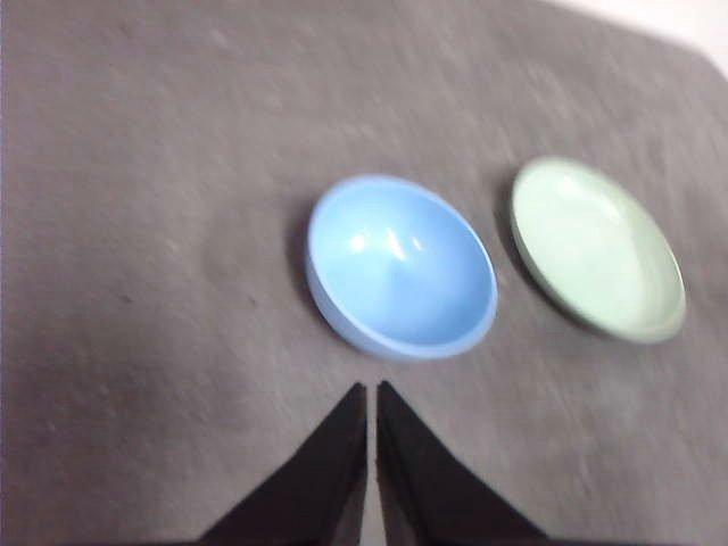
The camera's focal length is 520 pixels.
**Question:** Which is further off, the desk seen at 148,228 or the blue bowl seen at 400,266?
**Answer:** Farther: the blue bowl

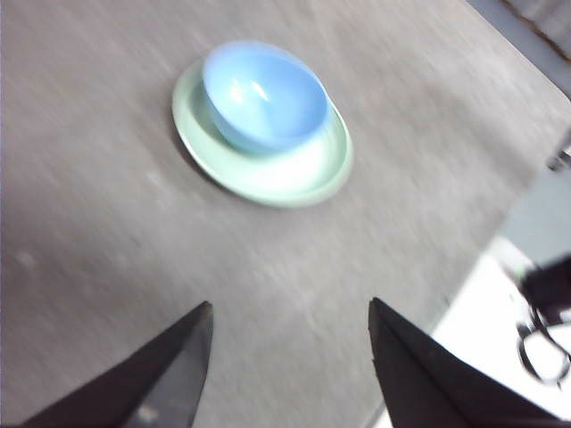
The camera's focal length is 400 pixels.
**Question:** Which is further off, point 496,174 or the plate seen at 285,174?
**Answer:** Farther: point 496,174

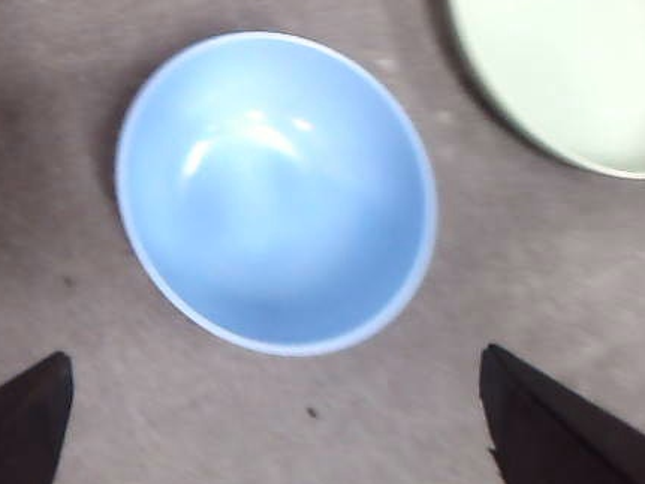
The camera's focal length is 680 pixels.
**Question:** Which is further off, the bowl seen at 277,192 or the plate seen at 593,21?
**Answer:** Farther: the plate

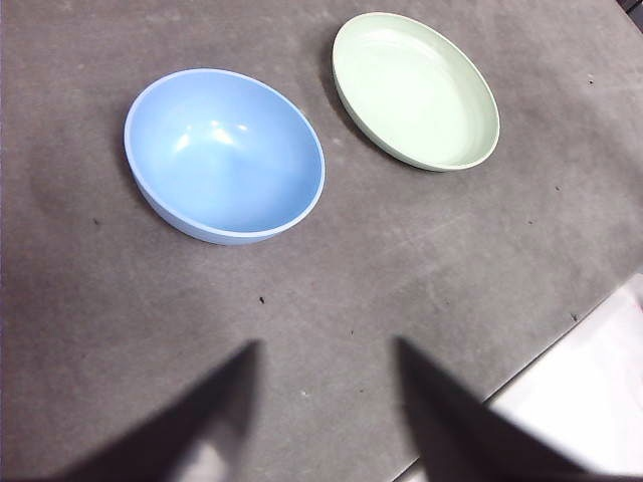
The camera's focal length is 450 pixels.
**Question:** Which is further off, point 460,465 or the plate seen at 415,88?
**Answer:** Farther: the plate seen at 415,88

